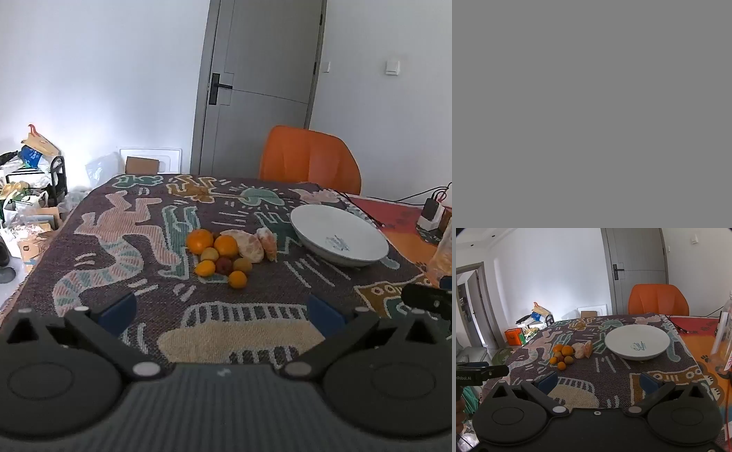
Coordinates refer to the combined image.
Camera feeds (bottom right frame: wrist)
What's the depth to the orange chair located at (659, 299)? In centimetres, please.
The range from the camera to the orange chair located at (659, 299) is 86.5 cm.
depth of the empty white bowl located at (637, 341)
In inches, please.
The distance between the lens and the empty white bowl located at (637, 341) is 17.0 in.
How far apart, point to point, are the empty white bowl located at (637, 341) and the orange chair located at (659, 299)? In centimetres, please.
The distance of the empty white bowl located at (637, 341) from the orange chair located at (659, 299) is about 63.5 cm.
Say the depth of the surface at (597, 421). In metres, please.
The z-distance from the camera to the surface at (597, 421) is 0.048 m.
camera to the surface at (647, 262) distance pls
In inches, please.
The z-distance from the camera to the surface at (647, 262) is 57.7 in.
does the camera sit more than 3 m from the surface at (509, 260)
no
